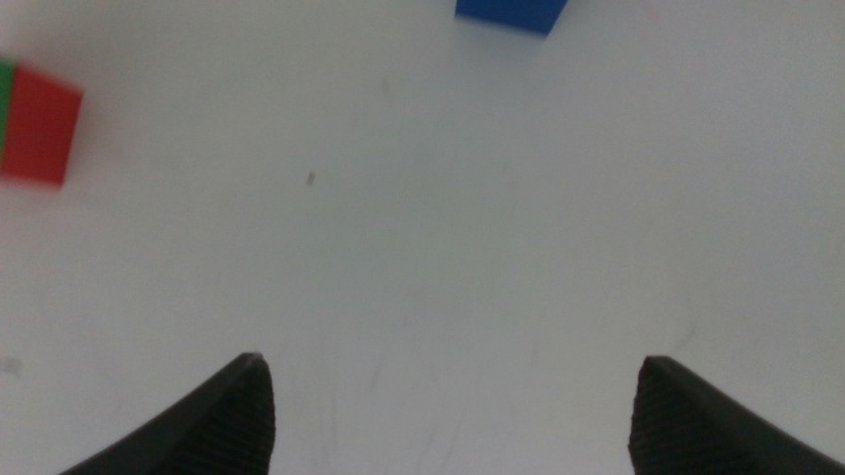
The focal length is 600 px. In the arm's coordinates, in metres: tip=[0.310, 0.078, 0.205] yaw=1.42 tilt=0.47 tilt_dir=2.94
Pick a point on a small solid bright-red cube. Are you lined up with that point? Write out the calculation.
Small solid bright-red cube: at (45, 99)
Going straight down, the gripper lands at: (424, 345)
Error right in the image ≈ -0.186 m
Error up in the image ≈ 0.119 m
Image right, in the arm's axes = (cos(yaw), sin(yaw)) = (cos(1.42), sin(1.42)) = (0.150, 0.989)
Image up, in the arm's axes = (-sin(yaw), cos(yaw)) = (-0.989, 0.150)
Move = error right * image right + error up * image up = -0.186 * (0.150, 0.989) + 0.119 * (-0.989, 0.150) = (-0.146, -0.166) m
Goal = tip + move = (0.310, 0.078) + (-0.146, -0.166) = (0.164, -0.088) m
Length of the move = sqrt((-0.146)^2 + (-0.166)^2) = 0.221 m
Lined up (within 0.02 m)? 0.221 >= 0.02, so no
